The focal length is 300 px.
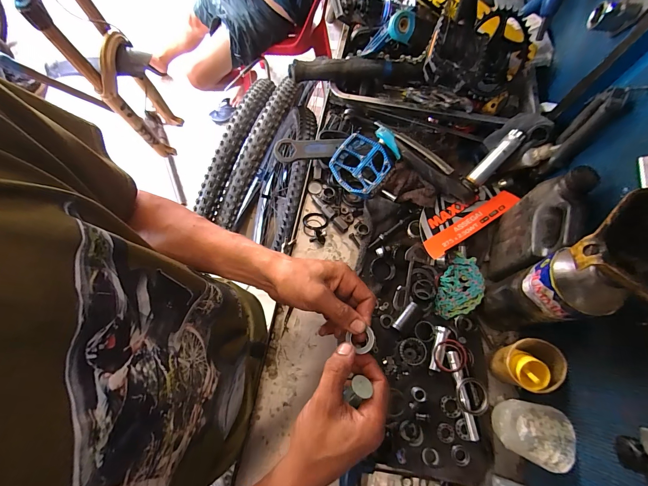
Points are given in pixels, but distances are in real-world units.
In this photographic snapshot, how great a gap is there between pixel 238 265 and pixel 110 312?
154mm

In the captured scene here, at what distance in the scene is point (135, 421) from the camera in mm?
221

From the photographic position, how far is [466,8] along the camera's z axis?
40.8cm

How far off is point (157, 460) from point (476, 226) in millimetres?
553

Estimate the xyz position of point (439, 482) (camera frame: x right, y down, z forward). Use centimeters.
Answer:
(17.1, 35.5, 44.6)

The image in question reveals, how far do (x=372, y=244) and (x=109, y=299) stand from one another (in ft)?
1.383

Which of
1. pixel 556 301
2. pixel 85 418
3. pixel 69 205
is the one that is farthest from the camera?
pixel 556 301

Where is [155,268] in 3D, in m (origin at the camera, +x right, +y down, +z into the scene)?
(-0.152, 0.023, 0.271)

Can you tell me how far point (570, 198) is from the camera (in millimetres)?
395

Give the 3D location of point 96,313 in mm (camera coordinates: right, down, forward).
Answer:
(-159, 49, 210)

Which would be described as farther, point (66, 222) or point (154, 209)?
point (154, 209)

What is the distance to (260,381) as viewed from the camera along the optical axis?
0.489 meters

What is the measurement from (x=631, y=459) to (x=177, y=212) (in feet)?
1.667

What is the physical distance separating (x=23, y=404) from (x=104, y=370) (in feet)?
0.186

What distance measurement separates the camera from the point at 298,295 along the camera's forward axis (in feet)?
1.061

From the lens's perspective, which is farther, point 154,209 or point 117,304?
point 154,209

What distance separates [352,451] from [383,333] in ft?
0.870

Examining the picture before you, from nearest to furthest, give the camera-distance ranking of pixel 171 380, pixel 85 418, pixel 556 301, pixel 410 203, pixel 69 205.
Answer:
pixel 85 418 < pixel 69 205 < pixel 171 380 < pixel 556 301 < pixel 410 203

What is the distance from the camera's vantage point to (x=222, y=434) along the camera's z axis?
14.48 inches

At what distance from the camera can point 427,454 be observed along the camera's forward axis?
1.511ft

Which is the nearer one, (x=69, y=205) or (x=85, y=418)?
(x=85, y=418)

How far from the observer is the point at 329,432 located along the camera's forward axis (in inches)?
10.70

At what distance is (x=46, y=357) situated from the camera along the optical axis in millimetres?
173
